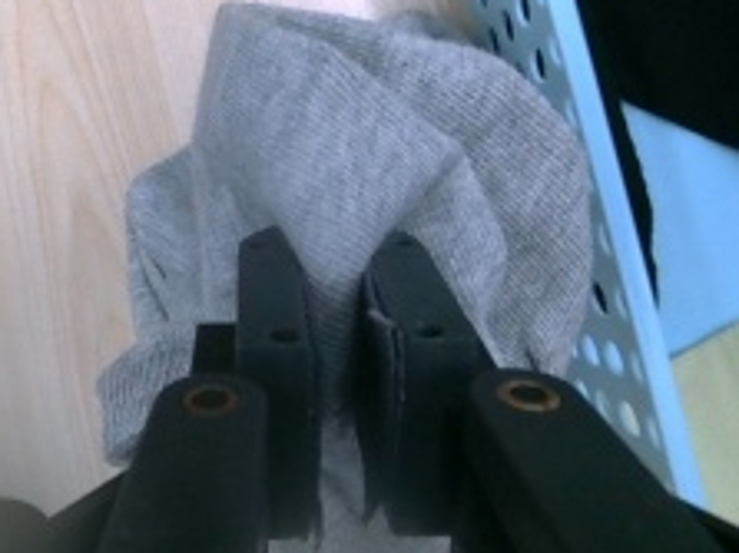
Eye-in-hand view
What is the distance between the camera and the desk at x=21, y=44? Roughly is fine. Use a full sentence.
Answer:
The distance from the camera to the desk at x=21, y=44 is 9in.
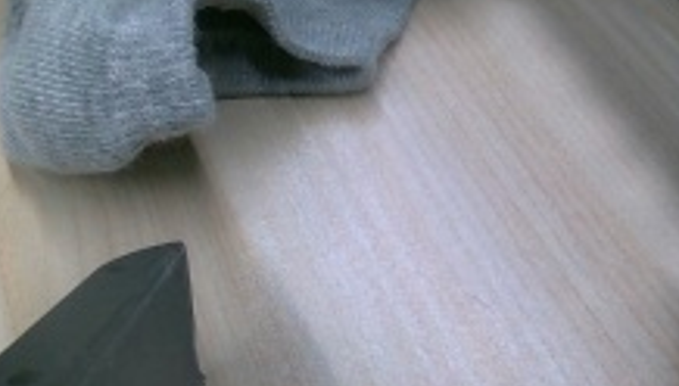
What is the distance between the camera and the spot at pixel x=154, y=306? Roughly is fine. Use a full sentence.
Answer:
The distance from the camera to the spot at pixel x=154, y=306 is 3in.
